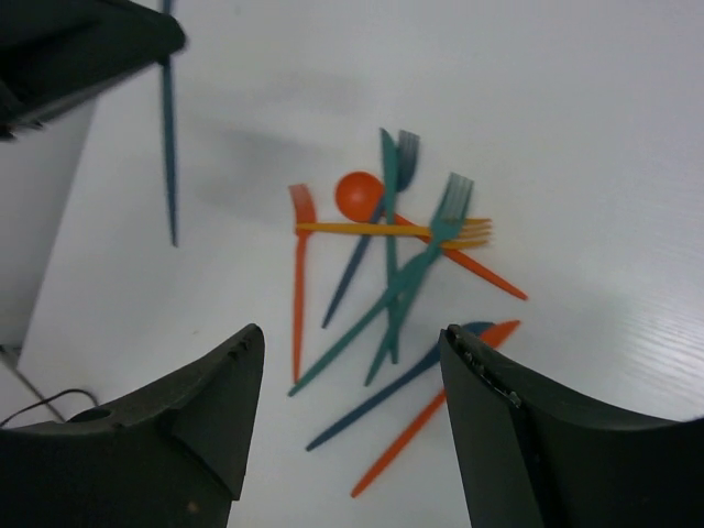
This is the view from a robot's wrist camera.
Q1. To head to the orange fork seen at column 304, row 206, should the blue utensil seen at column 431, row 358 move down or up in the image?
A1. up

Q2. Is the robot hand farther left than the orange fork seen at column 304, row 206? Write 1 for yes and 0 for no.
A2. 0

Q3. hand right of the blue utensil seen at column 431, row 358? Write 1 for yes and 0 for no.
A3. 0

